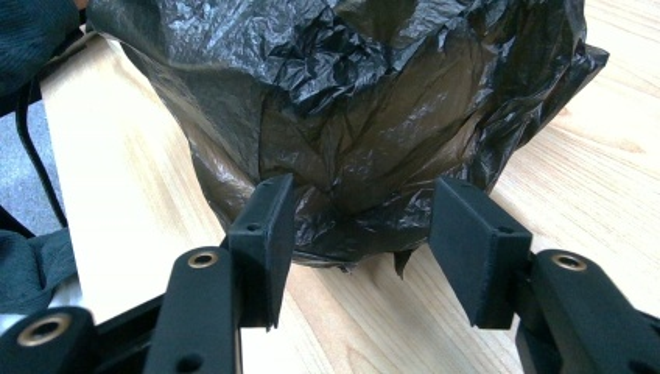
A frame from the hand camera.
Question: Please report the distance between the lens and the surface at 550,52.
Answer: 0.098 meters

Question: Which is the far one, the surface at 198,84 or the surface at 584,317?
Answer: the surface at 198,84

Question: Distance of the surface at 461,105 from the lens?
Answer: 0.105 meters

